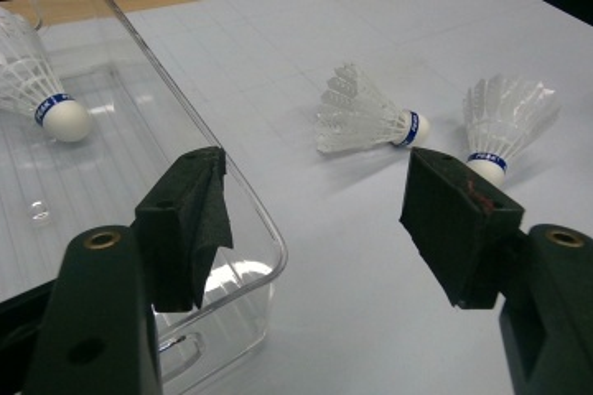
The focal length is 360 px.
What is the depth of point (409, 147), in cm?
26.5
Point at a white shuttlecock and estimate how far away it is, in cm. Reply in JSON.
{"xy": [2, 74], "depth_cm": 20.2}
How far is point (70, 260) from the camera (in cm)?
6.7
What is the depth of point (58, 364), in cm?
4.8
